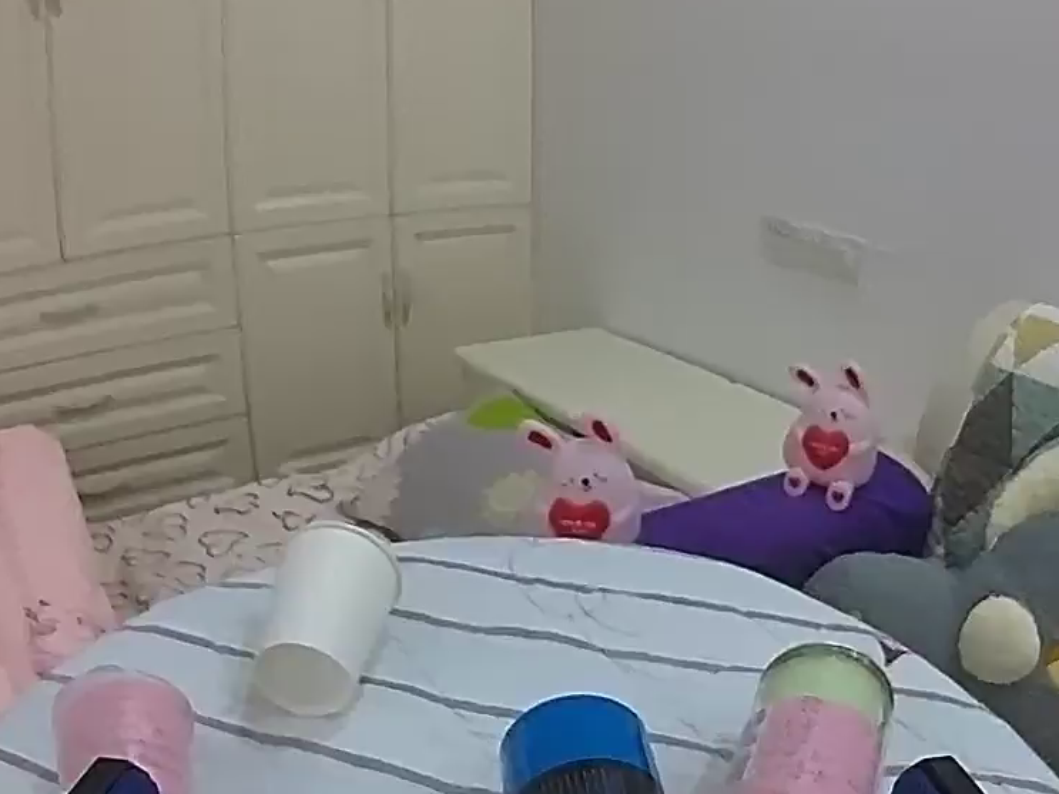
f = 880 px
(1) To protect a centred gripper from the white paper cup @ <327, 619>, on which side should a bumper pad go, right or left?
Solution: left
(2) To make the pink cup @ <123, 726> bump the white paper cup @ <327, 619> by a sideways shove, should the shove go leftward or rightward, as the camera sees it?
Solution: rightward
